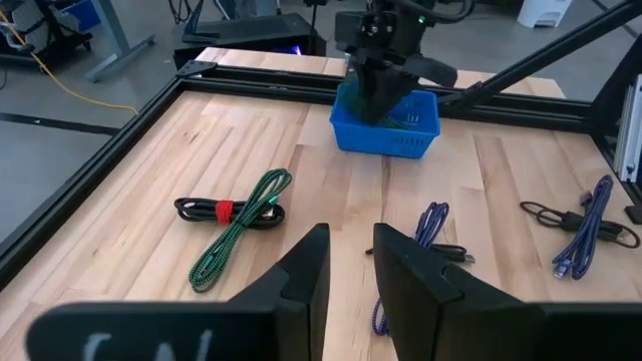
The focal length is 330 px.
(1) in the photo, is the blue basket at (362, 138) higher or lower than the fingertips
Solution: The blue basket at (362, 138) is higher in the photo.
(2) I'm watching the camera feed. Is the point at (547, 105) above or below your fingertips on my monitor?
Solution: The point at (547, 105) appears above the fingertips in the picture.
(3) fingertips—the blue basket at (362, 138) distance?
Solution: Something like 35.5 cm.
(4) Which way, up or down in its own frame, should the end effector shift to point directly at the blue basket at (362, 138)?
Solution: It's down.
